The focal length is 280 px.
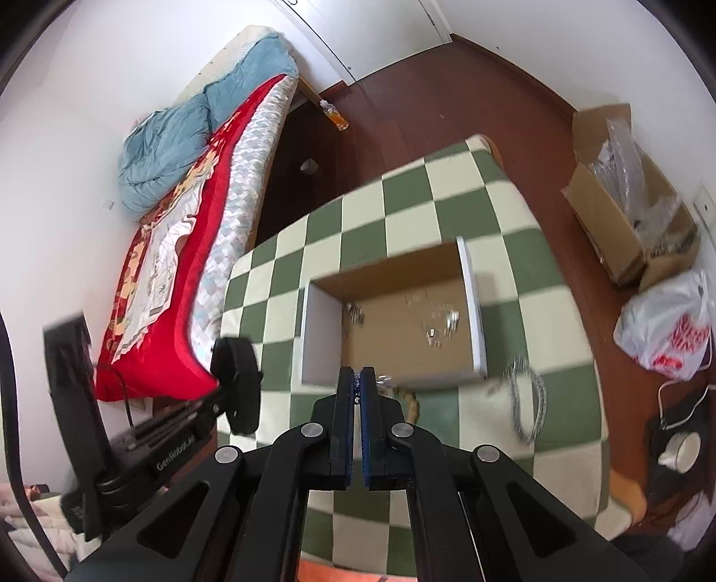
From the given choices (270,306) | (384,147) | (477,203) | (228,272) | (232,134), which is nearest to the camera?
(477,203)

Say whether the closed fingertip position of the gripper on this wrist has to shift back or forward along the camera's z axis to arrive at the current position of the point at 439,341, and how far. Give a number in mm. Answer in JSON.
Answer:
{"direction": "forward", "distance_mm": 145}

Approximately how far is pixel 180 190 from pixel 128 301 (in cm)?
71.1

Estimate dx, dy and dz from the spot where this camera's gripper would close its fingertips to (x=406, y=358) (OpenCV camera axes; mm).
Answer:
(53, 21, 159)

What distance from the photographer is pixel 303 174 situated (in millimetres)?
1368

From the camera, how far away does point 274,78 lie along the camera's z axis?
1.167 meters

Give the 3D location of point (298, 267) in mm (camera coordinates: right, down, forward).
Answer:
(-93, -60, 435)

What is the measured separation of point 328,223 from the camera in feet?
1.420

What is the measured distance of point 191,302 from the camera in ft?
1.802

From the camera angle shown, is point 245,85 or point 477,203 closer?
point 477,203

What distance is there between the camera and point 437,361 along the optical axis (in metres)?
0.268

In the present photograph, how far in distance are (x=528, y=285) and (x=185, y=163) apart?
189.4 centimetres

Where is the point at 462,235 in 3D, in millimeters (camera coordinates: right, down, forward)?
(125, -80, 299)

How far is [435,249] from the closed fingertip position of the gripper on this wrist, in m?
0.162

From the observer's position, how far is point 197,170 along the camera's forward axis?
3.958ft

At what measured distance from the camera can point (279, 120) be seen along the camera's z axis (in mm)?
977

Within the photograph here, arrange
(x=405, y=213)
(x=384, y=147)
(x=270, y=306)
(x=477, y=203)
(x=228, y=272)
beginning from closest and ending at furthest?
(x=477, y=203) → (x=405, y=213) → (x=270, y=306) → (x=228, y=272) → (x=384, y=147)

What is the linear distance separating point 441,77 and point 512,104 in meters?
0.547

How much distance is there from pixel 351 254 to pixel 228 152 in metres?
0.811

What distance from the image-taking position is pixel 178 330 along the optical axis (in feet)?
1.692

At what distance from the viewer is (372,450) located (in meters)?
0.074

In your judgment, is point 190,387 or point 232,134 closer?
point 190,387

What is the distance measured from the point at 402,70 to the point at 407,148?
0.991 metres

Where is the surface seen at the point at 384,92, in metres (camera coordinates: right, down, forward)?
(0.176, -1.307, 1.322)

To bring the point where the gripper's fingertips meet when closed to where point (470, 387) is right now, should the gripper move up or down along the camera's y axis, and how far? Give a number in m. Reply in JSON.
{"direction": "down", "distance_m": 0.043}

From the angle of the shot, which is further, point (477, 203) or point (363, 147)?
point (363, 147)

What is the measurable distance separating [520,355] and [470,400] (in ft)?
0.212
